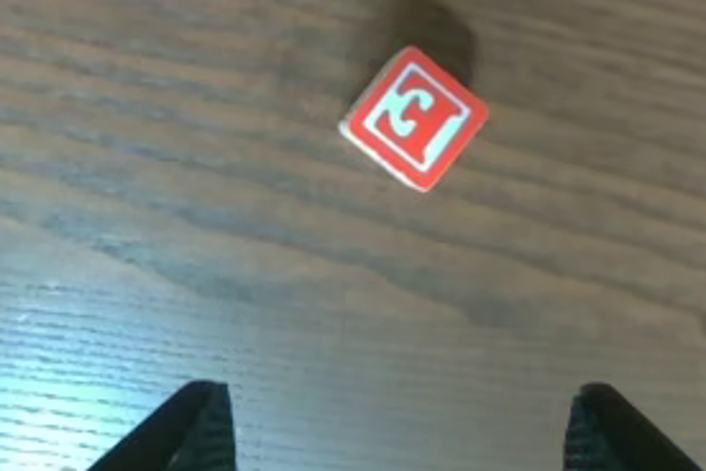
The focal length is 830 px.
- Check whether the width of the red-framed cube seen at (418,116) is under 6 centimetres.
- Yes.
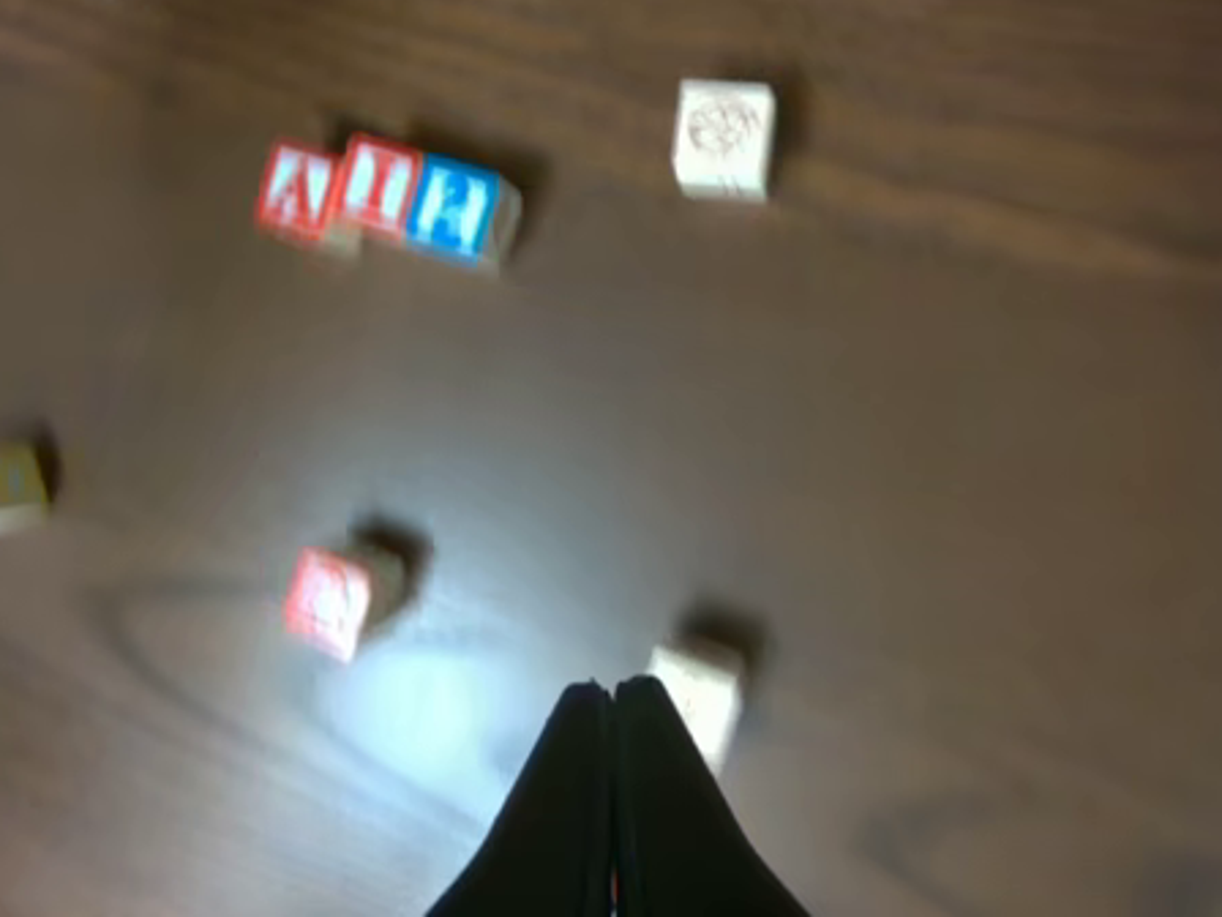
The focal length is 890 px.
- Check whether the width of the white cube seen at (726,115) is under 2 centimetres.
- No.
